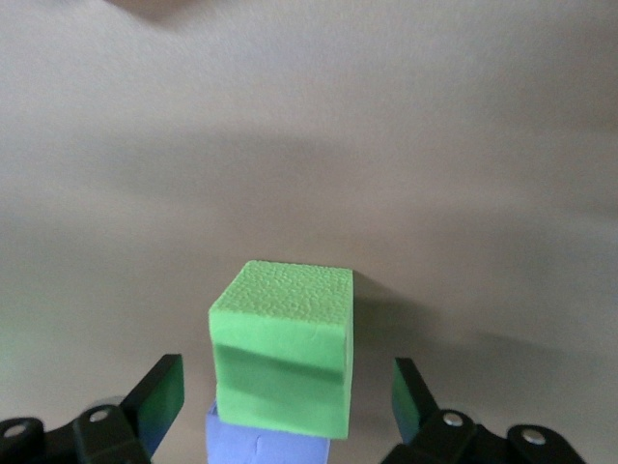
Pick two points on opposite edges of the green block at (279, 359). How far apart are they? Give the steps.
Actual size ≈ 7.6 cm
Opposite edges: (275, 429), (286, 264)
Apparent size = √((286 - 275)² + (429 - 264)²) = 165 px
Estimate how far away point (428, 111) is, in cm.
16.5
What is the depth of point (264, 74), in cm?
17.4
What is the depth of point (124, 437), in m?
0.09
